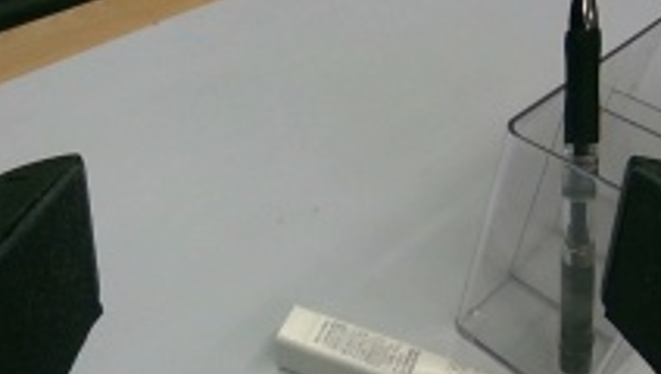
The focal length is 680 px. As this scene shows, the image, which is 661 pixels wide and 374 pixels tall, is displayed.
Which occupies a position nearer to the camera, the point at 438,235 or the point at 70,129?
the point at 438,235

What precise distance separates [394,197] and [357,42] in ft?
0.539

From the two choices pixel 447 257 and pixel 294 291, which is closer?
pixel 294 291

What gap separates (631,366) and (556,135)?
4.08 inches

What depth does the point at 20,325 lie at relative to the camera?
7.7 cm

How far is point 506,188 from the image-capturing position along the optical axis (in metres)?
0.225

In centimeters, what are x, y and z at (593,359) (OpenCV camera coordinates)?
(9.1, 6.0, 23.5)

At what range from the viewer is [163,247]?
0.310 m

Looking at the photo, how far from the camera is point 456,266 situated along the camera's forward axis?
0.310m

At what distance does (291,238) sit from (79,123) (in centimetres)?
15.4

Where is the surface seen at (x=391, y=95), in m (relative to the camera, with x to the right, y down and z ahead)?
(0.037, -0.056, 0.420)

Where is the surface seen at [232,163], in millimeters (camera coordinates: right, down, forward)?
(-53, -12, 362)

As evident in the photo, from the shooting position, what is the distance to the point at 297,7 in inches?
19.90

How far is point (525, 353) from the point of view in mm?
255

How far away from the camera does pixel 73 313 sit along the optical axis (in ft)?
0.302

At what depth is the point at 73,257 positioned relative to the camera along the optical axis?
9.1 centimetres

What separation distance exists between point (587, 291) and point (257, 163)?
0.636ft

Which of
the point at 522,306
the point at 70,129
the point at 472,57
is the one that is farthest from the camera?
the point at 472,57

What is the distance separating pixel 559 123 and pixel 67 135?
26.3 cm

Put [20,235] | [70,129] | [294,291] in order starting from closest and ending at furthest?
[20,235], [294,291], [70,129]

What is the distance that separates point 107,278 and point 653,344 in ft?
0.809

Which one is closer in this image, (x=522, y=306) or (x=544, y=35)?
(x=522, y=306)

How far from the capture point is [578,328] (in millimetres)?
231
